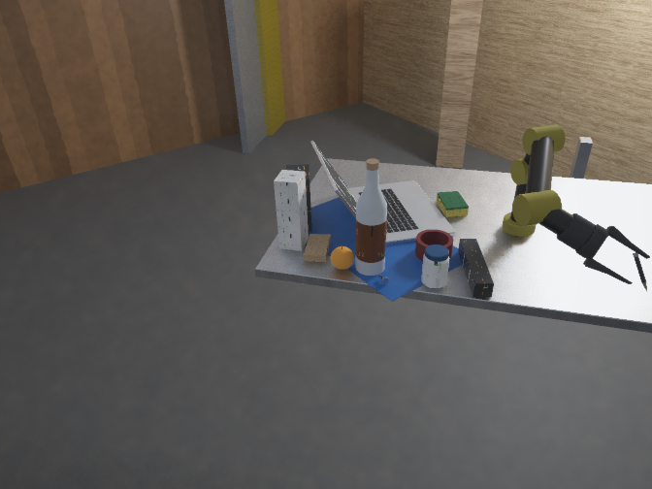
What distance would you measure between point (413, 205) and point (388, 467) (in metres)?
0.958

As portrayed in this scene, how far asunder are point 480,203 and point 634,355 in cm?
124.9

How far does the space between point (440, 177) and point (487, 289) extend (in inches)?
26.33

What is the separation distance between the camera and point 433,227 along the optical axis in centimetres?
151.4

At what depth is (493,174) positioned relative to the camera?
71.98 inches

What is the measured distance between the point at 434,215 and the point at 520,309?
1.409 ft

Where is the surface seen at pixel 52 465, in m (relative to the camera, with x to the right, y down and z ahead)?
(-1.009, 0.816, 1.920)

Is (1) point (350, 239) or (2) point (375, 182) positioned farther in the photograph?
(1) point (350, 239)

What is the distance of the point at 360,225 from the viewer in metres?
1.278

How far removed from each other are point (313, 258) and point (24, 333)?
1877 mm

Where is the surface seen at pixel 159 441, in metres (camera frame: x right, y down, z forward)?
(-0.636, 0.756, 1.995)

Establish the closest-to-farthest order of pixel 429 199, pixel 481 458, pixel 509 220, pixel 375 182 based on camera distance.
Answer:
pixel 375 182 < pixel 509 220 < pixel 429 199 < pixel 481 458

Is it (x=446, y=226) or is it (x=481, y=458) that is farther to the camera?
(x=481, y=458)

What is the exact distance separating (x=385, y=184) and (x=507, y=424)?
106.0 cm

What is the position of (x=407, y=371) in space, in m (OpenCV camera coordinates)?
(0.352, 0.548, 2.267)

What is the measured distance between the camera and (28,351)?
2.427m

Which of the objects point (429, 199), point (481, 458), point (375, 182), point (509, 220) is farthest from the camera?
point (481, 458)

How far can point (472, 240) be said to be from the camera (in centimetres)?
139.8

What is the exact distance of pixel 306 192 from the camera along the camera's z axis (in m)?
1.466

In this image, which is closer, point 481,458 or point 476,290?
point 476,290

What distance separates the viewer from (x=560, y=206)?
3.649 ft

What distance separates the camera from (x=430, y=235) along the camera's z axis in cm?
143.5

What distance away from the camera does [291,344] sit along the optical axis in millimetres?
2421
